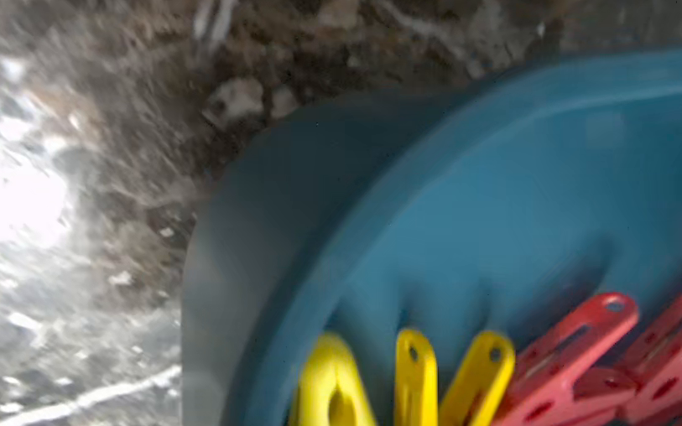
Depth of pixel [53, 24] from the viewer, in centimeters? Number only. 10.9
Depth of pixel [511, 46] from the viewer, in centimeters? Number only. 19.2
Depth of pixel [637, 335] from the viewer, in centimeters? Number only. 21.4
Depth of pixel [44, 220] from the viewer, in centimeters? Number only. 13.1
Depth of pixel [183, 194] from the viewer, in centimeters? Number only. 15.0
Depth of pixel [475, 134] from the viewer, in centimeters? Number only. 7.2
